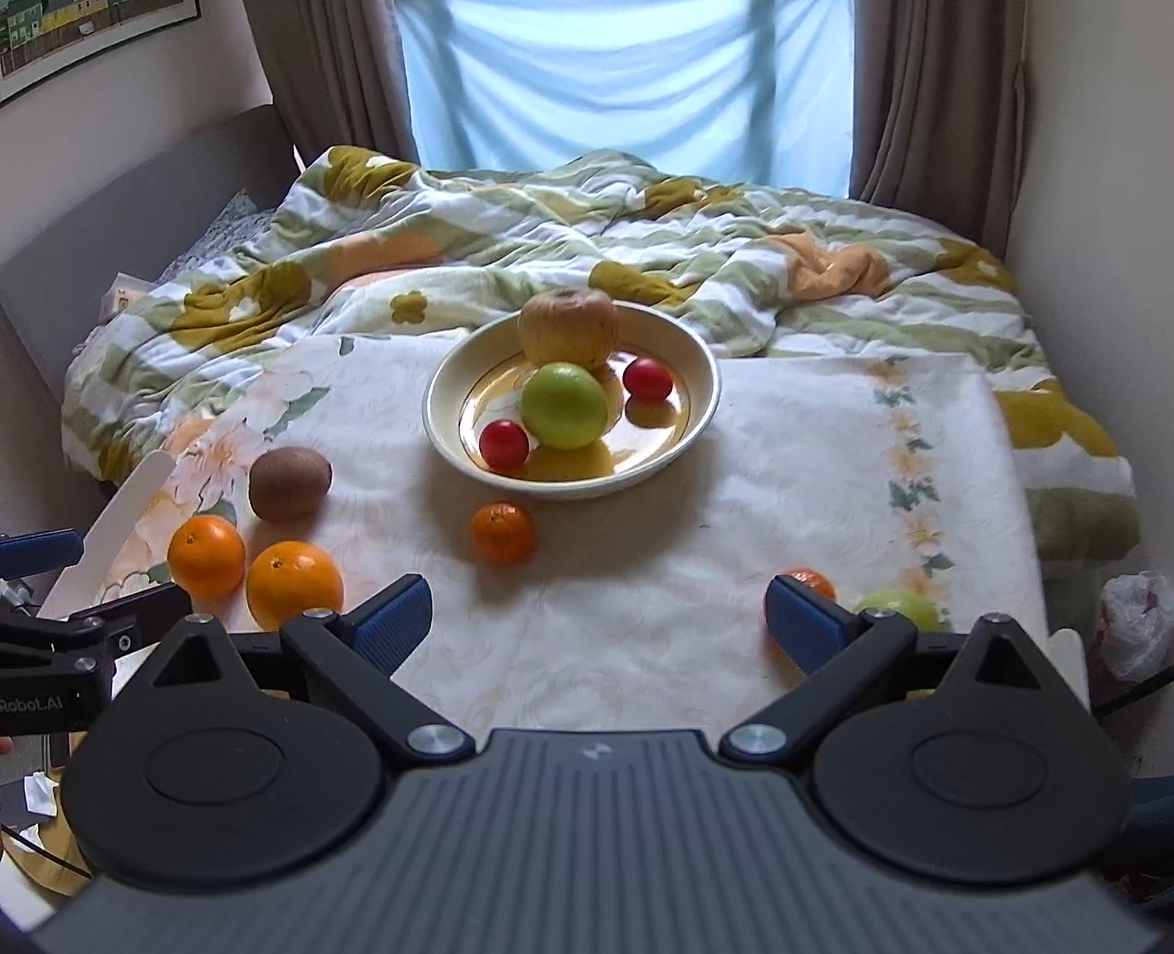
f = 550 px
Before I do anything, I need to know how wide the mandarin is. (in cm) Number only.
3.5
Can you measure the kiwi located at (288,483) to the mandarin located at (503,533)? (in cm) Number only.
15.5
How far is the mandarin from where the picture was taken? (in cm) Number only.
28.6
